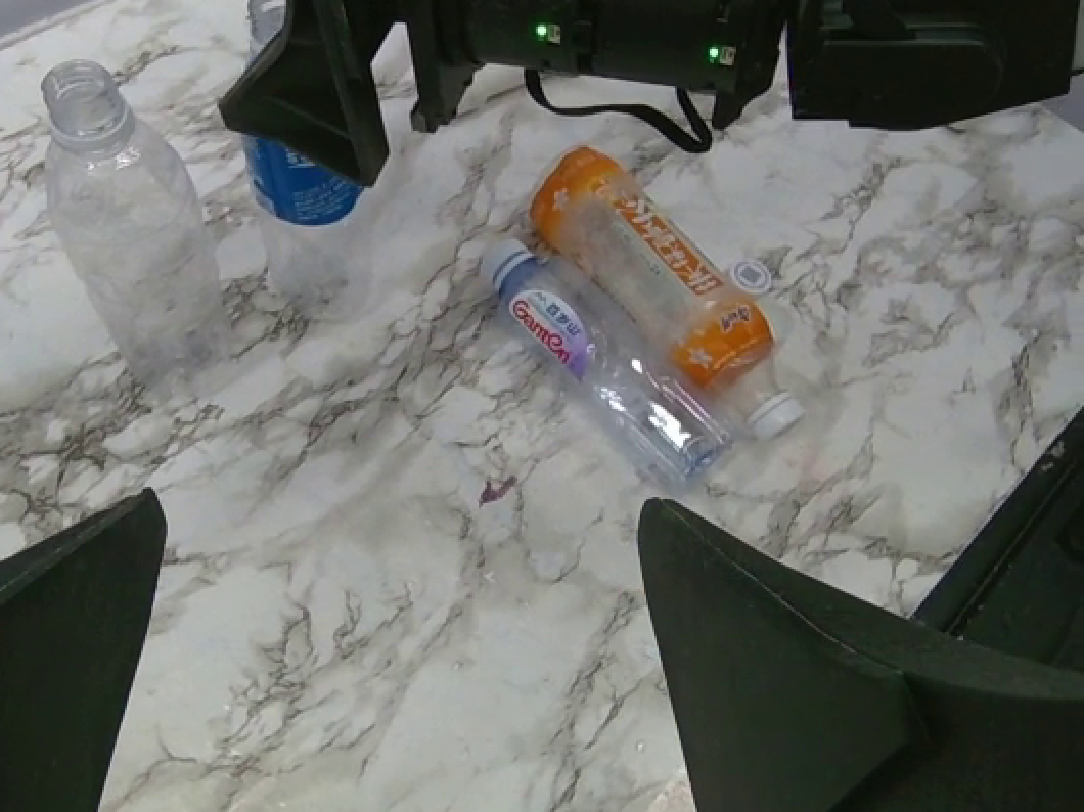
**Question:** Range to the cap near (x=782, y=414)?
A) 29.6 inches
B) 17.6 inches
**Answer:** B)

**Question:** how big is the blue-labelled bottle near (x=563, y=313) lengthwise
A) 7.2 inches
B) 12.8 inches
**Answer:** A)

**Question:** From where this photo was taken, how far away is the blue-labelled bottle near (x=563, y=313)?
A) 29.4 inches
B) 18.2 inches
**Answer:** B)

**Question:** distance from camera to the blue label near (x=299, y=191)?
A) 27.4 inches
B) 15.7 inches
**Answer:** B)

**Question:** how far is it the cap near (x=782, y=414) to the blue label near (x=299, y=191)
A) 23.7 inches
B) 5.4 inches
C) 11.4 inches
D) 2.6 inches
**Answer:** C)

